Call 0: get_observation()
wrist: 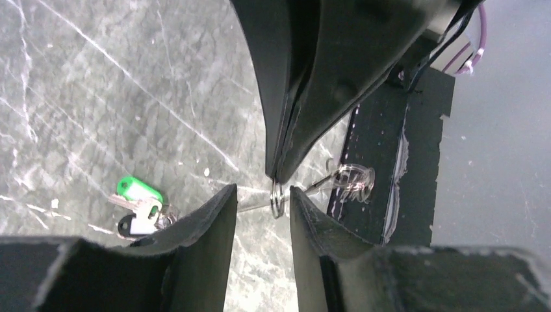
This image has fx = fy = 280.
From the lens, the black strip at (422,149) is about 33.8 cm away.
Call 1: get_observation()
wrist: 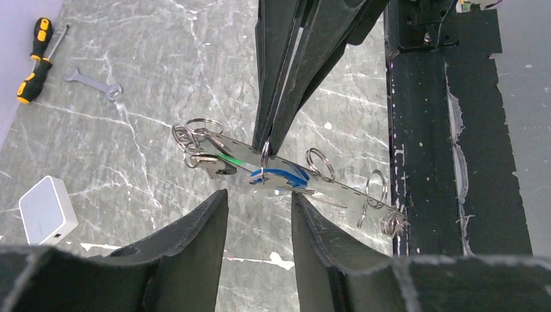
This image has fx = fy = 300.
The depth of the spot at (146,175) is 44.4 cm.
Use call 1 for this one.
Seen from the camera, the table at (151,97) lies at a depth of 49.9 cm.
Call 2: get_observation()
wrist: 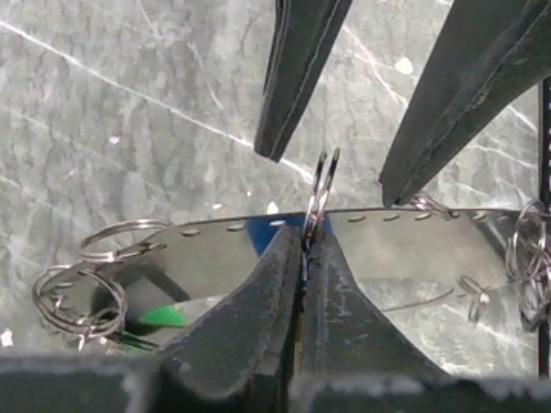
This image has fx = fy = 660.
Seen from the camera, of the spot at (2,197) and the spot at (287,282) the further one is the spot at (2,197).
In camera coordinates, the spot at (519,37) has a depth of 10.5 cm.
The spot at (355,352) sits 8.1 cm from the camera.
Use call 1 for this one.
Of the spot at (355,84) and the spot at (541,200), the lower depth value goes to the spot at (541,200).
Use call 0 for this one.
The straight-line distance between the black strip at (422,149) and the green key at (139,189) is 32.2 cm.
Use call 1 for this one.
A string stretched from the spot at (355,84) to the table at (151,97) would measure 32.9 cm.
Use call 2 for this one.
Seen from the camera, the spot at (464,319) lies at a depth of 31.3 cm.
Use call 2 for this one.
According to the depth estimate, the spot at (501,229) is 31.8 cm from the camera.
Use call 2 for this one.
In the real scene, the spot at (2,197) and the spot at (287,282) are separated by 28.9 cm, point to point.
